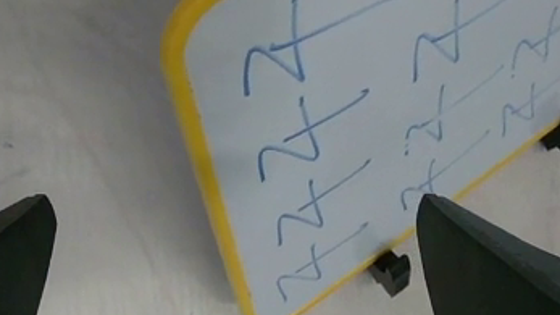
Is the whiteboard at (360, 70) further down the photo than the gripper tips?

No.

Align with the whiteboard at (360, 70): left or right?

Right.

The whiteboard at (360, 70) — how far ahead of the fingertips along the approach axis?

78 millimeters.

